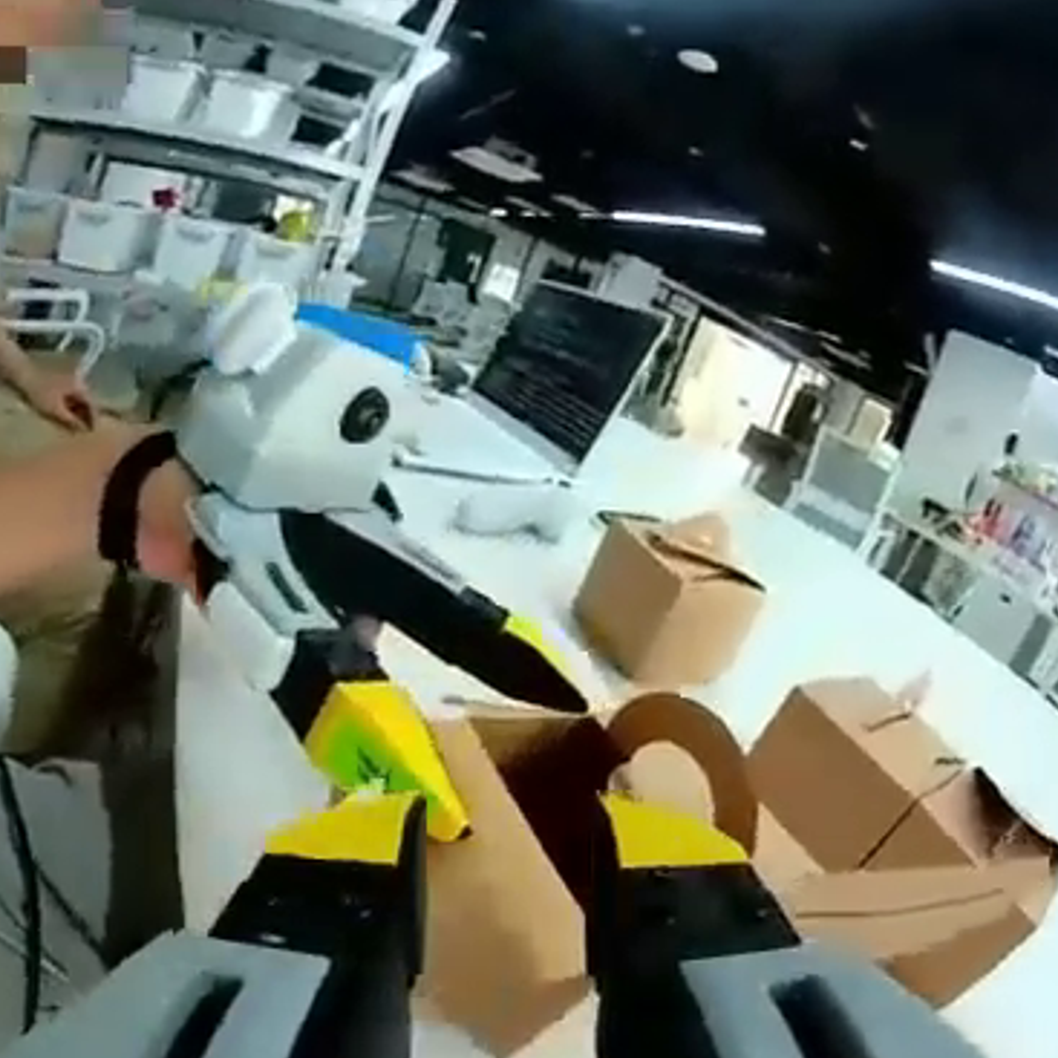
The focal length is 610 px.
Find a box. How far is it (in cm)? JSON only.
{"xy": [664, 606], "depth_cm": 38.6}
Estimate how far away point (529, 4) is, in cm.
242.2
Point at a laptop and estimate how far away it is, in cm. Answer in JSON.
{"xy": [569, 356], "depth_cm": 84.5}
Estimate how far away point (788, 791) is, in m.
0.28
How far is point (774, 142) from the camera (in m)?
2.94
